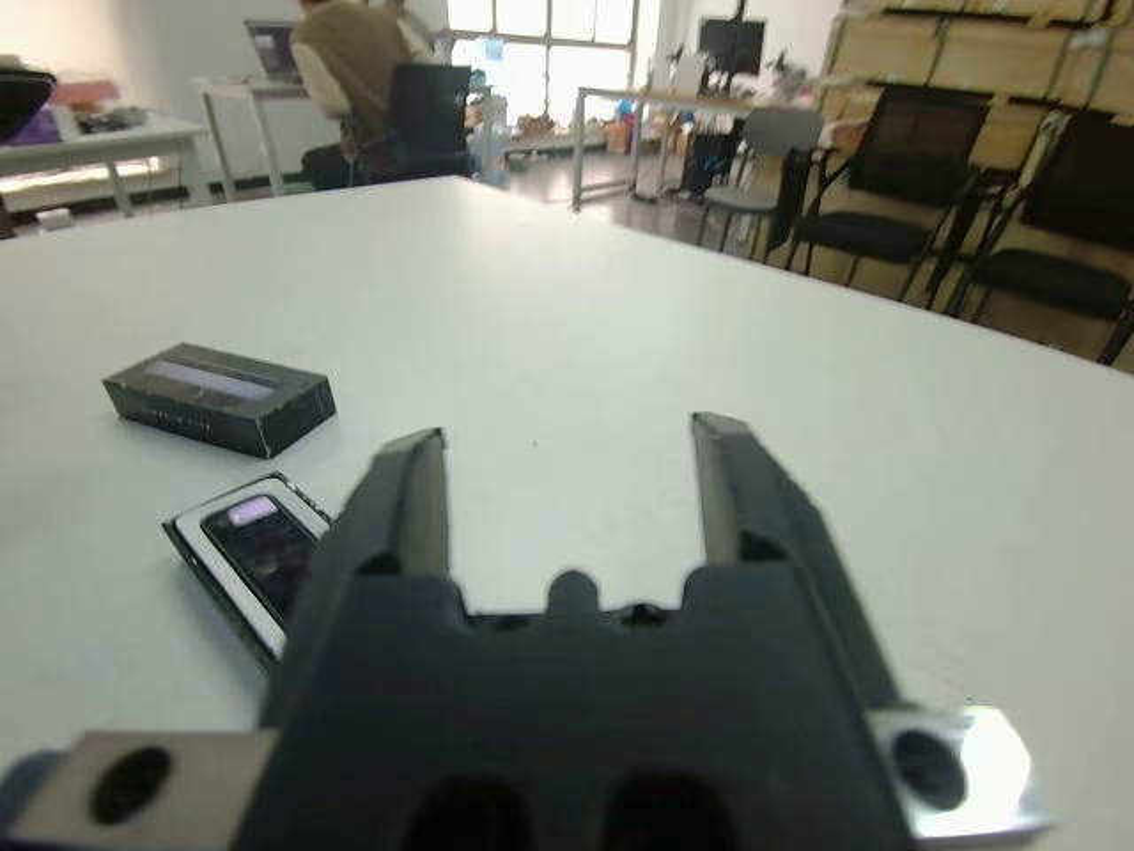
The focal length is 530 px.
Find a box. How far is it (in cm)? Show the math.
Location: (245, 406)
Edges: (115, 375), (319, 423)
Size in pixels = sqrt((319 - 115)^2 + (423 - 375)^2) = 210 px
Real size ≈ 12.0 cm
Depth = focal length * real size / size in pixels = 530 * 12.0 / 210 = 30.3 cm
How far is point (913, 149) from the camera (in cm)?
200.4
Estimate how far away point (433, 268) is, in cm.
56.2
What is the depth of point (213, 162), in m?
2.94
